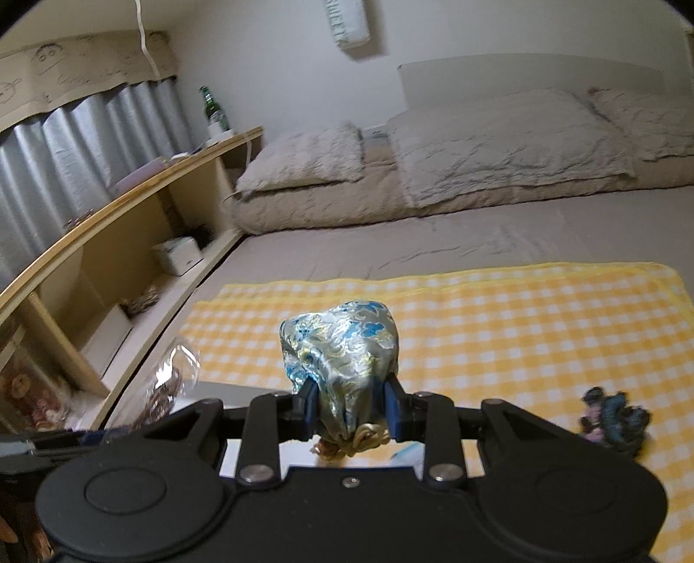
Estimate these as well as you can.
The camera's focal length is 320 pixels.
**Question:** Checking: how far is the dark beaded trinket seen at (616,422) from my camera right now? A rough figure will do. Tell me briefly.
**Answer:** The dark beaded trinket seen at (616,422) has a depth from the camera of 22 centimetres.

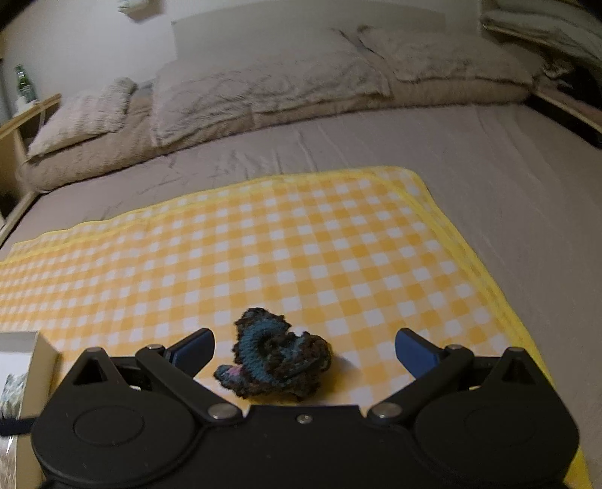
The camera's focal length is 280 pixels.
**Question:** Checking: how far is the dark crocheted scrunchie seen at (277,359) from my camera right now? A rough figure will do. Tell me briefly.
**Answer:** The dark crocheted scrunchie seen at (277,359) has a depth from the camera of 21 centimetres.

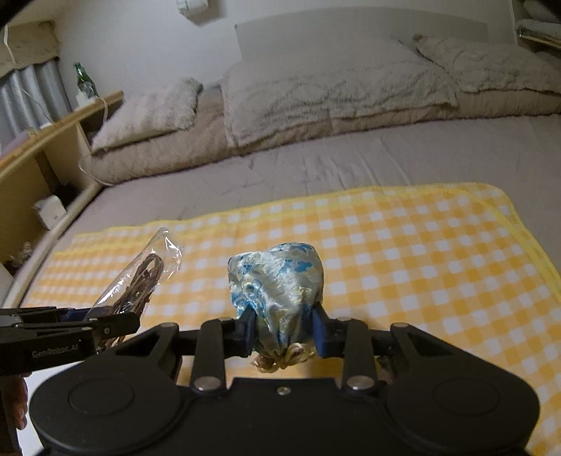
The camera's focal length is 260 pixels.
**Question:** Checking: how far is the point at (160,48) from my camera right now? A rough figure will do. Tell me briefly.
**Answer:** The point at (160,48) has a depth from the camera of 76 centimetres.

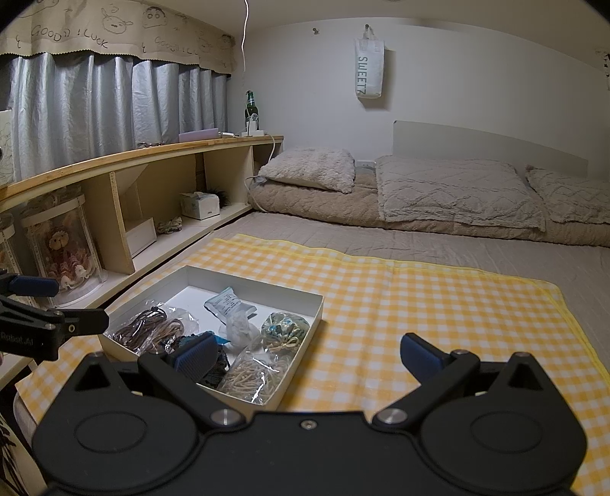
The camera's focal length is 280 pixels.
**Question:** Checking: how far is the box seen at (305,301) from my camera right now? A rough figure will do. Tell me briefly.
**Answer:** The box seen at (305,301) has a depth from the camera of 53 centimetres.

